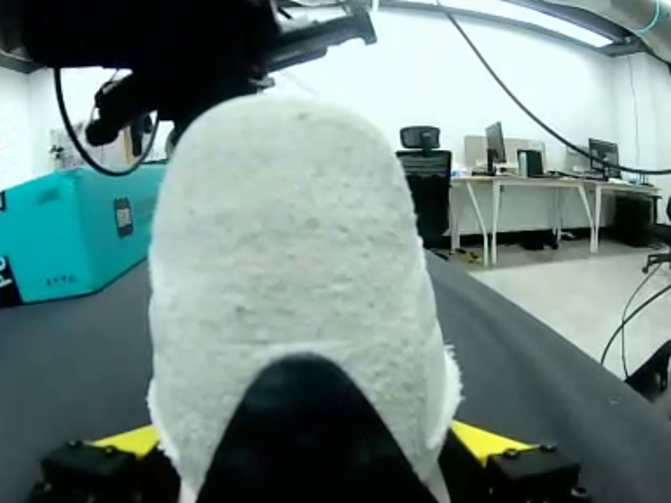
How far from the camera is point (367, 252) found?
6.8 cm

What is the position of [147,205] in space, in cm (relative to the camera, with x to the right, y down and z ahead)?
(-31.8, -8.7, 57.0)

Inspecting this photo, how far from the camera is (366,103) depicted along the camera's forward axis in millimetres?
3110

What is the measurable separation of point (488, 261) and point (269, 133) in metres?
3.212

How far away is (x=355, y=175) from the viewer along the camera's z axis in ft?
0.227

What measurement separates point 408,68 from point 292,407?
11.628ft

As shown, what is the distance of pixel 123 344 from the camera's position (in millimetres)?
237

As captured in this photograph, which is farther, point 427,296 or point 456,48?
point 456,48

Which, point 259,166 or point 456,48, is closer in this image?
point 259,166

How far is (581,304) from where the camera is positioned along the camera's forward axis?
1.944m

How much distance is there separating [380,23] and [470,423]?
3.572 m

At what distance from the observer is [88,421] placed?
0.144 meters

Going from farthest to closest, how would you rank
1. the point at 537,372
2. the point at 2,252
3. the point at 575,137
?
the point at 575,137, the point at 2,252, the point at 537,372

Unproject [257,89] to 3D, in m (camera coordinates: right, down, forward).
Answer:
(-0.031, -0.068, 0.140)

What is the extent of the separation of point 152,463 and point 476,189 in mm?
3400

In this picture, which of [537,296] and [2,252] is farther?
[537,296]

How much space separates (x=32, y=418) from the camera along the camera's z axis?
0.460ft

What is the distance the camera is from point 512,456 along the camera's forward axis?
68mm

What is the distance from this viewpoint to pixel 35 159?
2.808m

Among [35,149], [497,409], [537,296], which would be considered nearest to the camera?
[497,409]

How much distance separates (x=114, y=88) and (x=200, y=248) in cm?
12.3

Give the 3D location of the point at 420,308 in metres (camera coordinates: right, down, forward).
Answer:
(0.017, 0.011, 0.071)

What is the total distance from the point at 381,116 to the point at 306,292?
3360 mm
